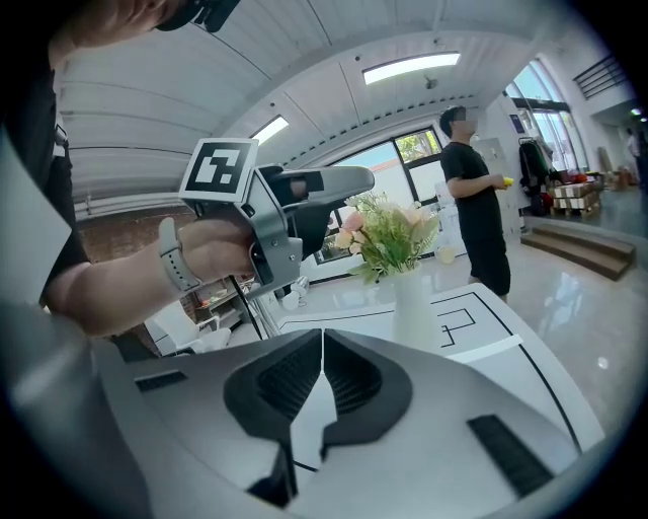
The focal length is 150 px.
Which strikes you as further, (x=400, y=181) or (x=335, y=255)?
(x=335, y=255)

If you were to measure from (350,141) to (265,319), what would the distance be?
3.379 m

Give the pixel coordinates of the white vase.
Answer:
(413, 310)

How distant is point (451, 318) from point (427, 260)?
2.835 metres

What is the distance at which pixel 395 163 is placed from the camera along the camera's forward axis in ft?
9.123

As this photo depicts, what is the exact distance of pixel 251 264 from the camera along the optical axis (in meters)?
0.143

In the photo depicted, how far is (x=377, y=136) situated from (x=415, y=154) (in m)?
0.895

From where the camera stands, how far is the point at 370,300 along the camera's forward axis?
6.998ft

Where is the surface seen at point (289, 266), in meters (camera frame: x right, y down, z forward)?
(-0.035, 0.010, 0.145)

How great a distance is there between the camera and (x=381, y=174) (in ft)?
9.681

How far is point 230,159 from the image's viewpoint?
0.102 m

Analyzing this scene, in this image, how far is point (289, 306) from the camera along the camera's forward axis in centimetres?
45.3

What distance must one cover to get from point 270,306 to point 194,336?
5.417 ft

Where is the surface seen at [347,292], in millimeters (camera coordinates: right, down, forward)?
(387, 640, 2632)

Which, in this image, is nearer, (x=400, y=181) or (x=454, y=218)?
(x=454, y=218)

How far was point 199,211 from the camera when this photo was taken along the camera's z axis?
0.122 meters

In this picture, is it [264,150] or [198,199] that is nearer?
[198,199]

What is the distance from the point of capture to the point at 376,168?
294.9cm
